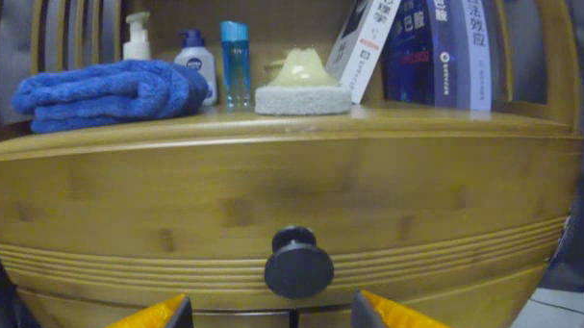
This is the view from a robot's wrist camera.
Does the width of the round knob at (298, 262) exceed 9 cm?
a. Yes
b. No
b. No

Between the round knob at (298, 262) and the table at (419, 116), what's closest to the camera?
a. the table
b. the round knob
b. the round knob

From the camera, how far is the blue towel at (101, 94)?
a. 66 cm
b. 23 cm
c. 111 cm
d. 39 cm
b. 23 cm

